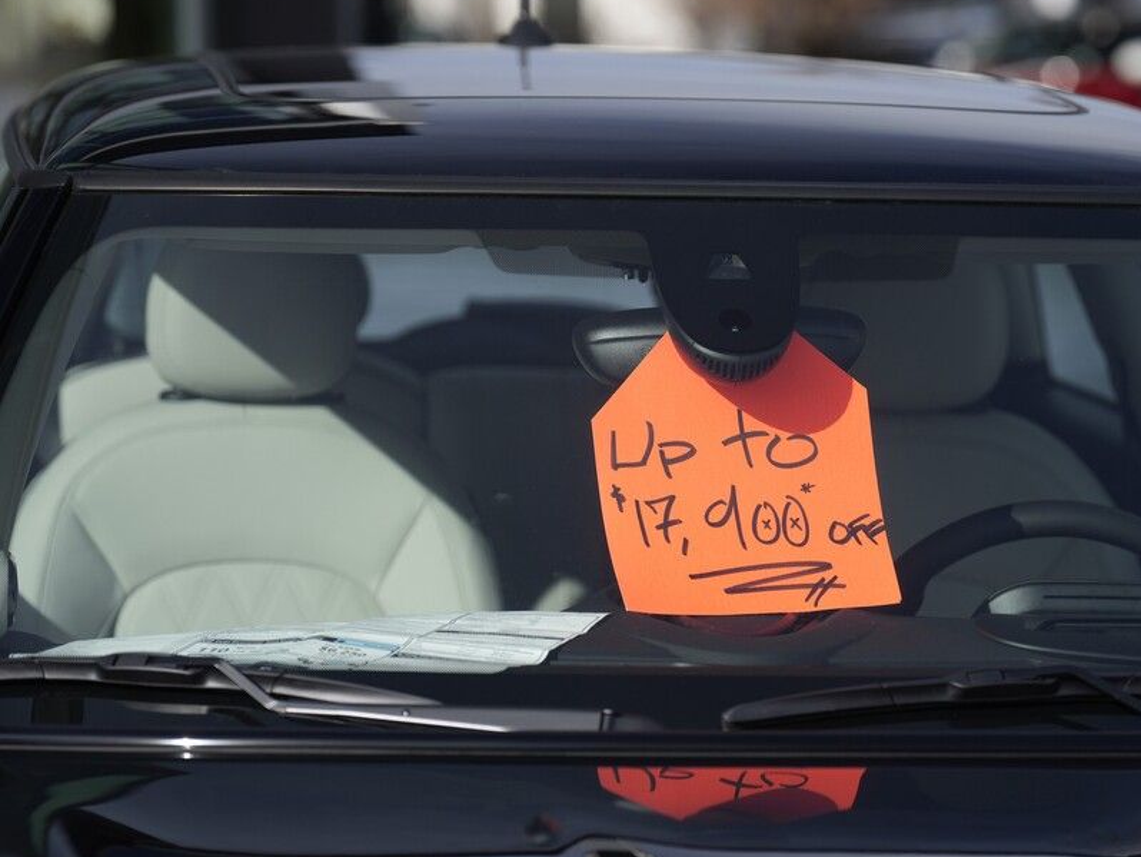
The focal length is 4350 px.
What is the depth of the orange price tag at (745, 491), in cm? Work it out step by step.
Edge pixels: (595, 474), (879, 476)
Actual size: about 26.9 cm
Size in the image = sqrt((879 - 595)^2 + (476 - 474)^2) = 284 px
Depth = focal length * actual size / size in the image = 4350 * 26.9 / 284 = 412.0 cm
